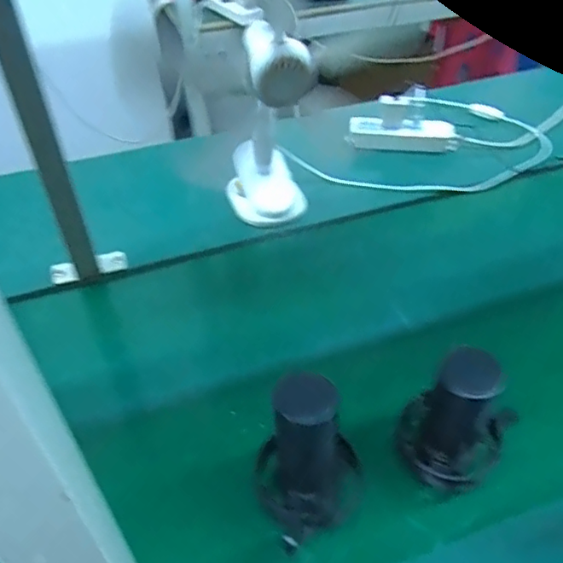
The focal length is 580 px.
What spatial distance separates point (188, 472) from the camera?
2.019ft

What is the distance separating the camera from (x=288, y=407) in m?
0.478

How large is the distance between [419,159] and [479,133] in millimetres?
129

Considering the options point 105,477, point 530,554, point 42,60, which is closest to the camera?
point 530,554

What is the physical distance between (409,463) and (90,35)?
60.80 inches

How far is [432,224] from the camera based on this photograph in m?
0.927

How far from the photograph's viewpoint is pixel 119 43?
1.713 metres

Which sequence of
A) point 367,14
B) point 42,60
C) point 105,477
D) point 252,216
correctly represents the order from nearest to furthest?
point 105,477, point 252,216, point 367,14, point 42,60

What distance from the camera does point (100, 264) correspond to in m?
0.826

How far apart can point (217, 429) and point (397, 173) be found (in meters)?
0.551

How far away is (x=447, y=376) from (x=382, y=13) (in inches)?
47.57

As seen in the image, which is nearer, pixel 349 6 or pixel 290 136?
pixel 290 136

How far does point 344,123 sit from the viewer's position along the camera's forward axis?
107.5 cm

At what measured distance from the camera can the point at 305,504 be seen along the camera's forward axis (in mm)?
540

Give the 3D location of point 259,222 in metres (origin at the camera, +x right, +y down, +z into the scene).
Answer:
(-0.034, -0.093, 0.907)

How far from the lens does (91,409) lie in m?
0.661

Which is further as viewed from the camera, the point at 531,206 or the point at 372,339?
the point at 531,206

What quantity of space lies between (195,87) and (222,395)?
125.4cm

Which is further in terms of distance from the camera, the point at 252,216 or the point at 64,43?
the point at 64,43

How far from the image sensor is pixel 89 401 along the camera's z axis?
0.676 meters

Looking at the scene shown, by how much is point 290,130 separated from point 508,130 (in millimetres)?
405

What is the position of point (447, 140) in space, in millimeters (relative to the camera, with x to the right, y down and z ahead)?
(294, -250, 1026)

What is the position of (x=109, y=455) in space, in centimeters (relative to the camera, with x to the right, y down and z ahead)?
(-18.4, 18.6, 61.8)
